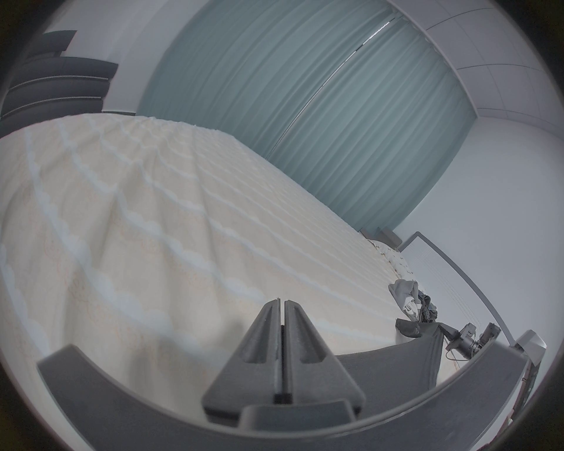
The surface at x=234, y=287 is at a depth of 15.4 cm.
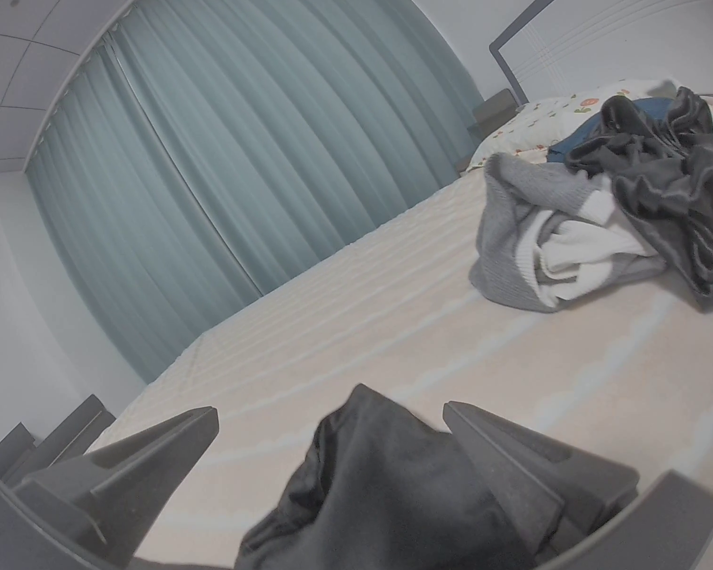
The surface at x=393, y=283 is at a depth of 39.9 cm.
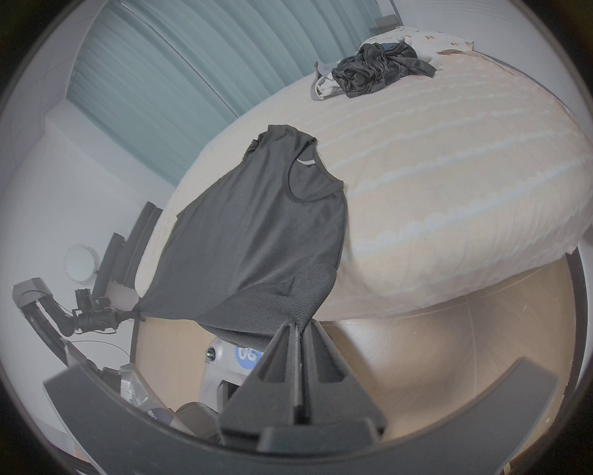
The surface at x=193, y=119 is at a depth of 134.9 cm.
